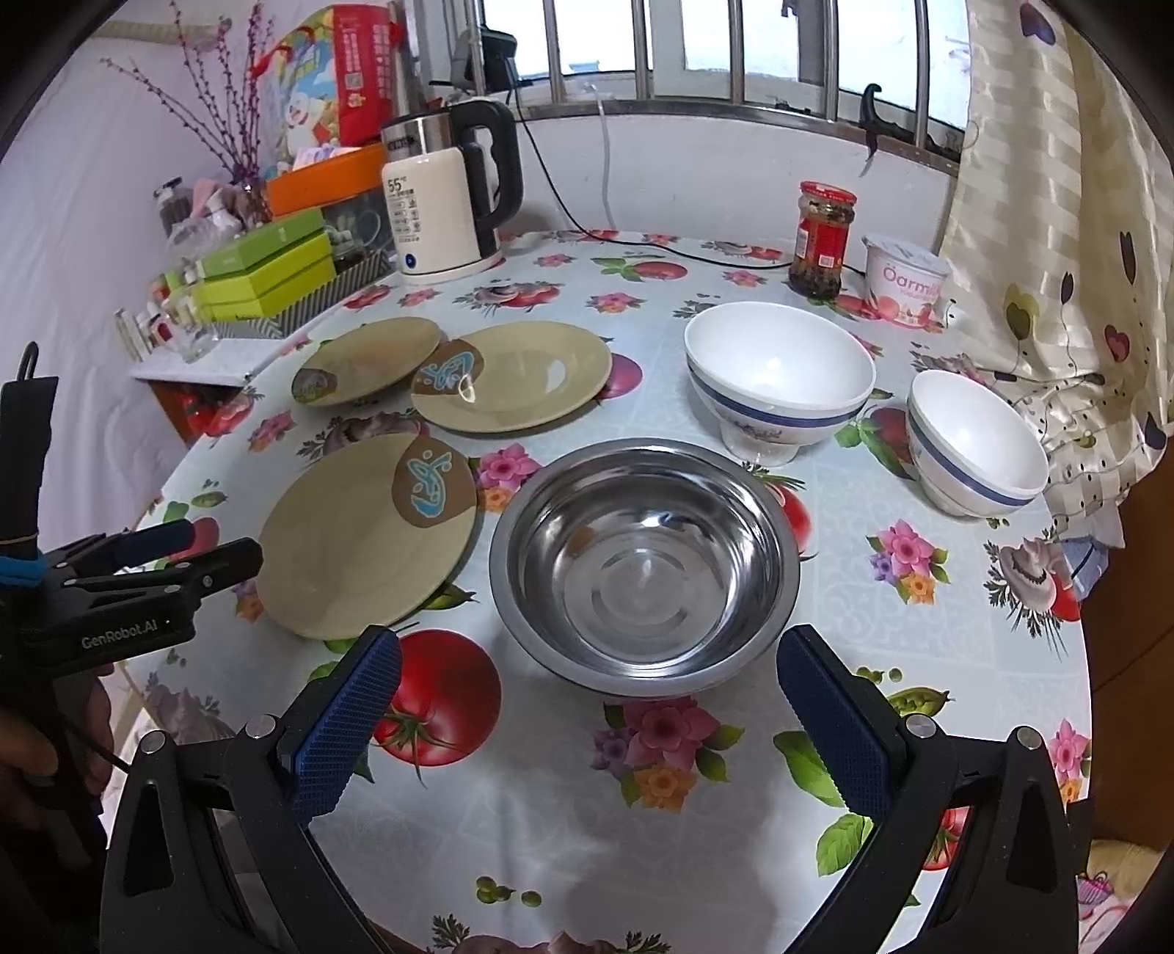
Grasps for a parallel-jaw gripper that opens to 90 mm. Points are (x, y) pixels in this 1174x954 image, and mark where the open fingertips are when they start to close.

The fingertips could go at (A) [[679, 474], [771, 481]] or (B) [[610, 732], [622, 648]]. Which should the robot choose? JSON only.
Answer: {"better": "B", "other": "finger_hits_object"}

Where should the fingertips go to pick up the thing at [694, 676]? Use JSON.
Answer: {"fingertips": [[715, 606], [790, 641]]}

